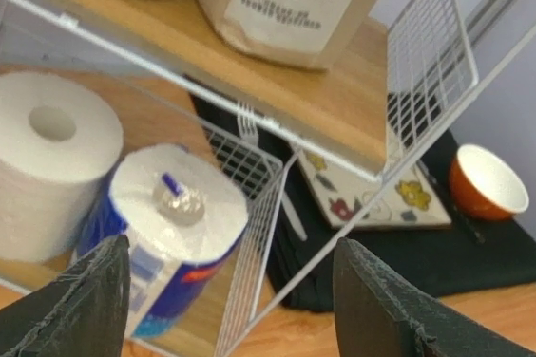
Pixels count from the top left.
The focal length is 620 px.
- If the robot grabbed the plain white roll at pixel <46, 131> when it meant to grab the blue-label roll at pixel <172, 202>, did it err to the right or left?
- Left.
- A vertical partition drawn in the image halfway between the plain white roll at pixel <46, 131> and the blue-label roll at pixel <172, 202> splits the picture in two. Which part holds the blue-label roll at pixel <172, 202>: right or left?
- Right.
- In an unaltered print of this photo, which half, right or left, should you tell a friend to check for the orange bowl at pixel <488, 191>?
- Right.
